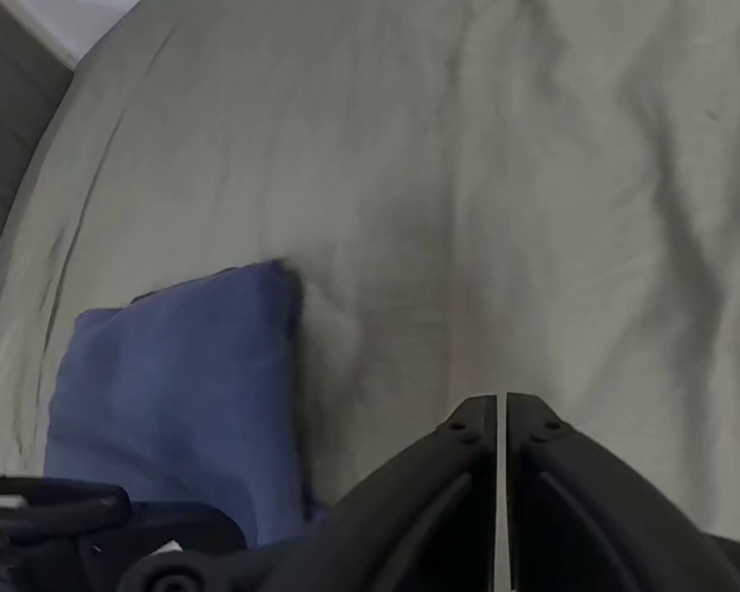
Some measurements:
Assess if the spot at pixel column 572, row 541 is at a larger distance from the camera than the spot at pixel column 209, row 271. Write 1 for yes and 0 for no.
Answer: 0
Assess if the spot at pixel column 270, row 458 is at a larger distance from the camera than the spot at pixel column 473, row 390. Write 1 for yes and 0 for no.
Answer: 1
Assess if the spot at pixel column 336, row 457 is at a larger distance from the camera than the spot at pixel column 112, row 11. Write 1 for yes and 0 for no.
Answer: 0
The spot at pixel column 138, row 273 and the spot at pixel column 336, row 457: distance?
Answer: 10.0 inches
